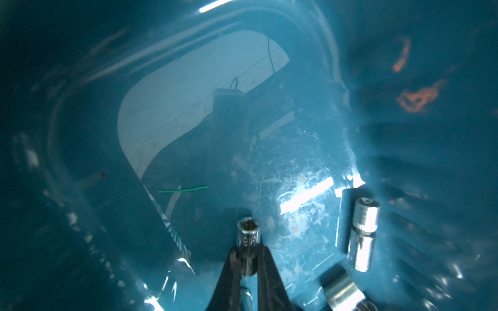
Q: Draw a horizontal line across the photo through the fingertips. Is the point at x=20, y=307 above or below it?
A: below
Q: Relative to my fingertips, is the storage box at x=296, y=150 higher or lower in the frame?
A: higher
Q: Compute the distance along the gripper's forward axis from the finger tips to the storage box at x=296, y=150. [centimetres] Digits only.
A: 1.7
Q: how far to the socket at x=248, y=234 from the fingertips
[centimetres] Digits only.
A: 2.0
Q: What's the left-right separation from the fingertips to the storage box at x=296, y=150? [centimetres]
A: right: 2.4
